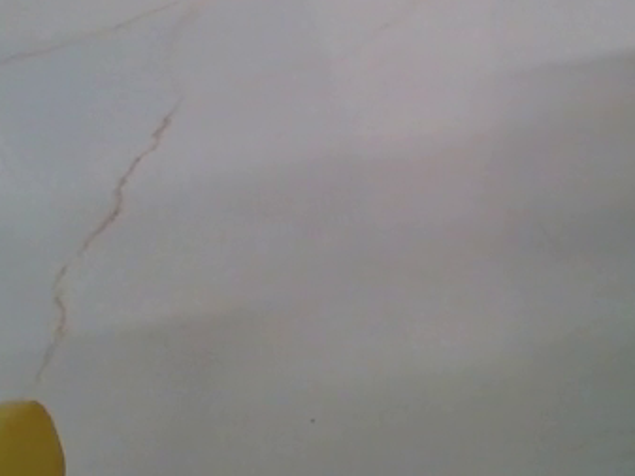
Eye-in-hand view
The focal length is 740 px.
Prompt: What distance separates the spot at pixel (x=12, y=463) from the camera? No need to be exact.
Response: 9 centimetres

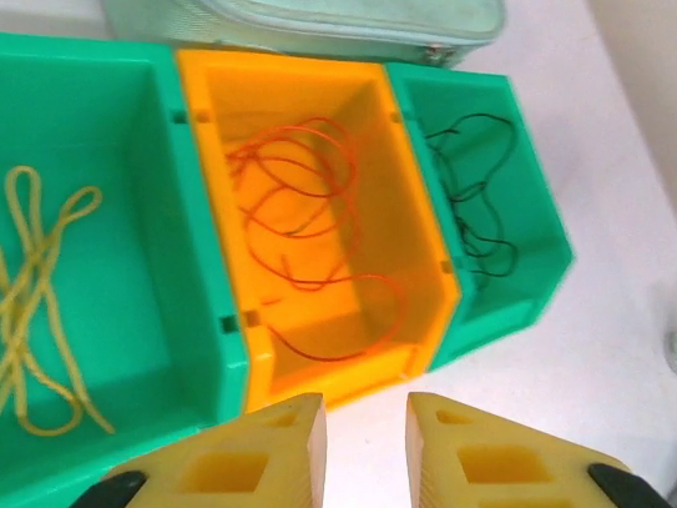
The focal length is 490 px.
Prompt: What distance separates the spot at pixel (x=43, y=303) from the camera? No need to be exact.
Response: 23 centimetres

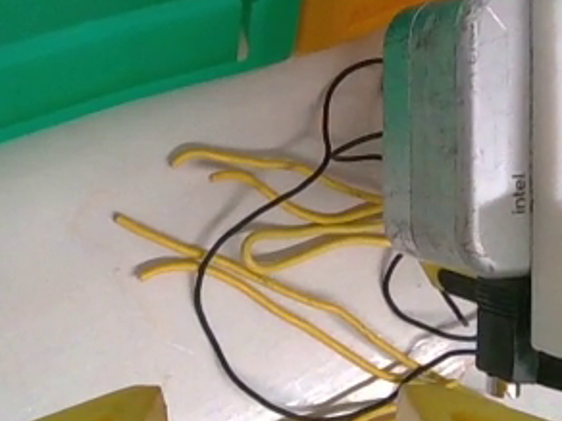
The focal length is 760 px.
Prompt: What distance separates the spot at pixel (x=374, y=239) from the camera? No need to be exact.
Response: 25 centimetres

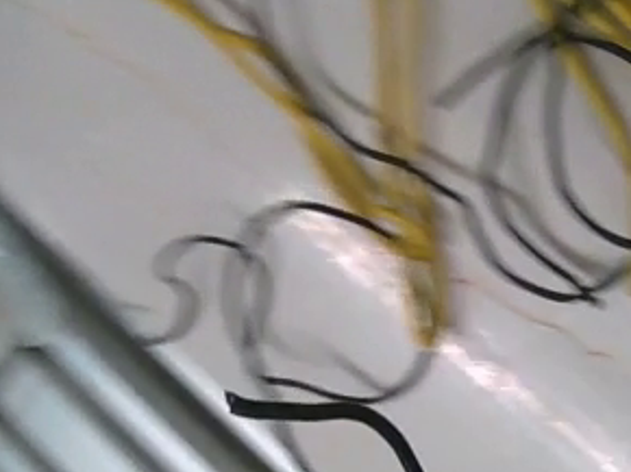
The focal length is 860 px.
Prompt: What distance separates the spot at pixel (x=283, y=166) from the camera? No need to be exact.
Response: 21 centimetres

